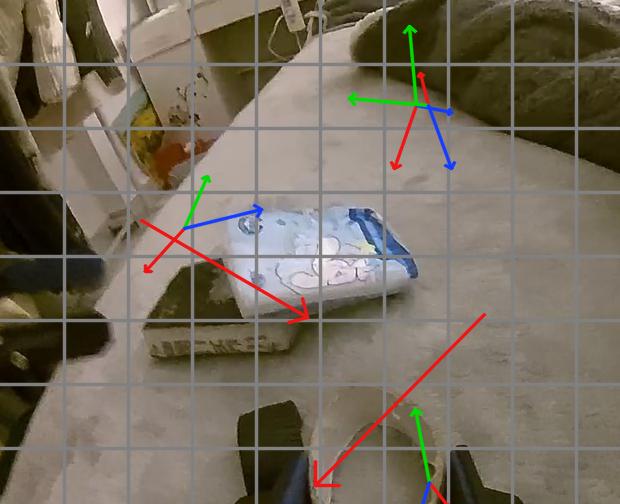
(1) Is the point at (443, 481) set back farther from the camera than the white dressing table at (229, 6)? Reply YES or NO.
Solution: NO.
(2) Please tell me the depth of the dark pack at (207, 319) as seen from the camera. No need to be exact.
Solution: 186 mm.
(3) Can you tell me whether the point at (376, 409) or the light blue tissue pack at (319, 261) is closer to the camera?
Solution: The point at (376, 409).
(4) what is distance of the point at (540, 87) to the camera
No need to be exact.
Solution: 242 mm.
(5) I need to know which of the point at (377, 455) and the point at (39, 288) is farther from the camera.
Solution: The point at (39, 288).
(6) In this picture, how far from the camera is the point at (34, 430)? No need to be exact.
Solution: 200 mm.
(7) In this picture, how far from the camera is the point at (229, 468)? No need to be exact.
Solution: 141 mm.
